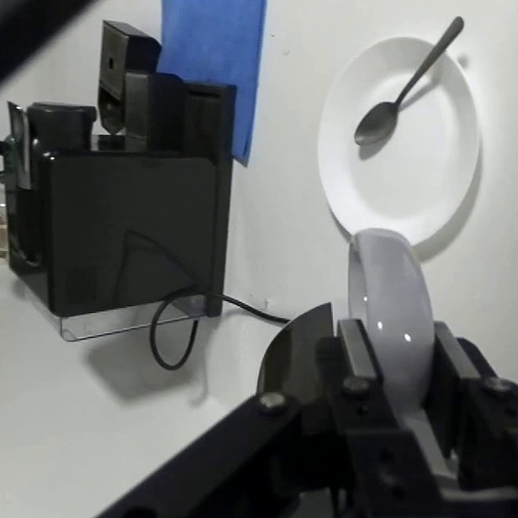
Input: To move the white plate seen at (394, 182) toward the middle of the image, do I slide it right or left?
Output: Left
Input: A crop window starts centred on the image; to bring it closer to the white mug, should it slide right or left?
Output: Right
